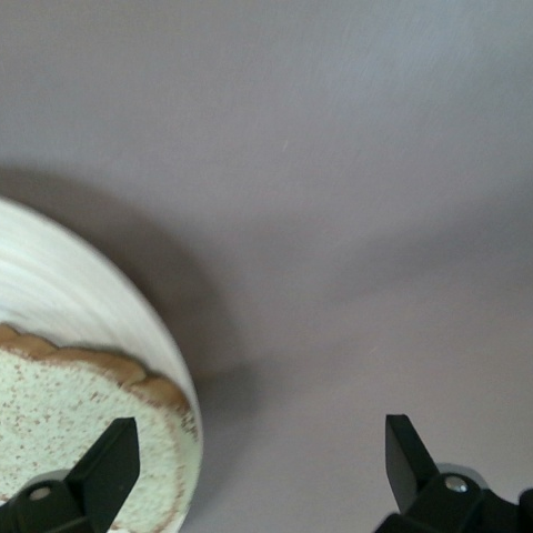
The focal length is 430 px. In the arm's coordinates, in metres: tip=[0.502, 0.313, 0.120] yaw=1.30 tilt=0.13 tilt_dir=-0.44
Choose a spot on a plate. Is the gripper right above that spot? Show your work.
Plate: at (7, 265)
Going straight down, the gripper lands at: (275, 317)
Error right in the picture ≈ -0.153 m
Error up in the picture ≈ 0.042 m
Picture right, in the arm's axes = (cos(yaw), sin(yaw)) = (cos(1.30), sin(1.30)) = (0.267, 0.964)
Picture up, in the arm's axes = (-sin(yaw), cos(yaw)) = (-0.964, 0.267)
Move = error right * picture right + error up * picture up = -0.153 * (0.267, 0.964) + 0.042 * (-0.964, 0.267) = (-0.081, -0.136) m
Target = tip + move = (0.502, 0.313) + (-0.081, -0.136) = (0.421, 0.177) m
Distance to move = sqrt((-0.081)^2 + (-0.136)^2) = 0.158 m
Lined up (within 0.02 m)? 0.158 >= 0.02, so no
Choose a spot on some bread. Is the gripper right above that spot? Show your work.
Bread: at (51, 396)
Going straight down, the gripper lands at: (275, 317)
Error right in the picture ≈ -0.127 m
Error up in the picture ≈ -0.032 m
Picture right, in the arm's axes = (cos(yaw), sin(yaw)) = (cos(1.30), sin(1.30)) = (0.267, 0.964)
Picture up, in the arm's axes = (-sin(yaw), cos(yaw)) = (-0.964, 0.267)
Move = error right * picture right + error up * picture up = -0.127 * (0.267, 0.964) + (-0.032) * (-0.964, 0.267) = (-0.003, -0.131) m
Target = tip + move = (0.502, 0.313) + (-0.003, -0.131) = (0.499, 0.182) m
Distance to move = sqrt((-0.003)^2 + (-0.131)^2) = 0.131 m
Lined up (within 0.02 m)? 0.131 >= 0.02, so no
